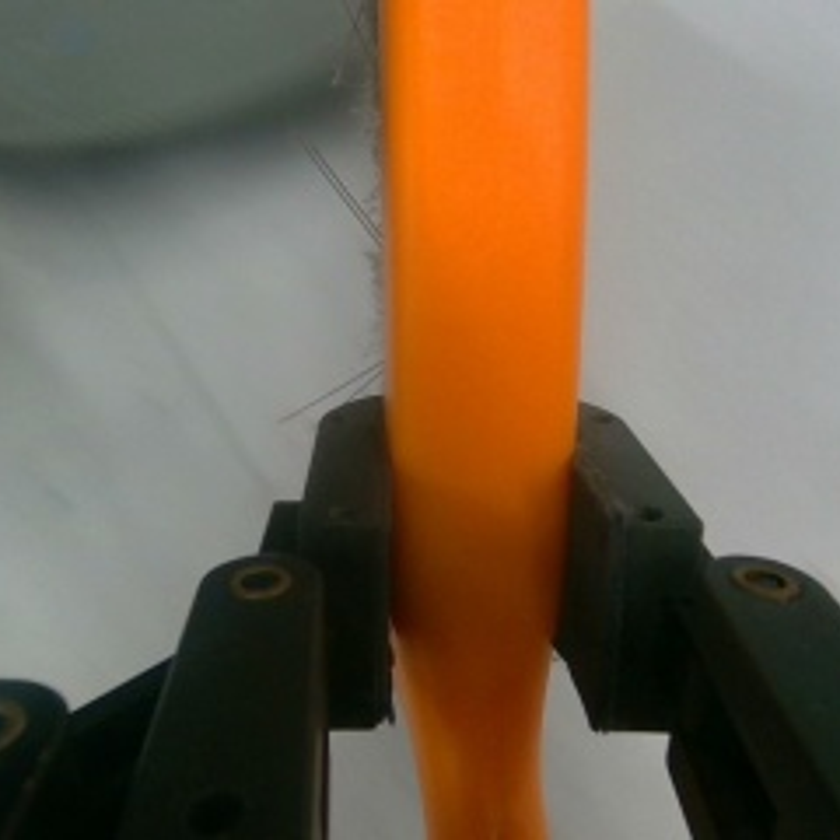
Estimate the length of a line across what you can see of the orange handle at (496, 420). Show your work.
True size: about 2.2 cm
Endpoints: (390, 420), (575, 420)
Apparent size = 575 - 390 = 185 px
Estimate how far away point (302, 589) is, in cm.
7.1
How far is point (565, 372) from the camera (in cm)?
8.8
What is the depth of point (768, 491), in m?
0.15
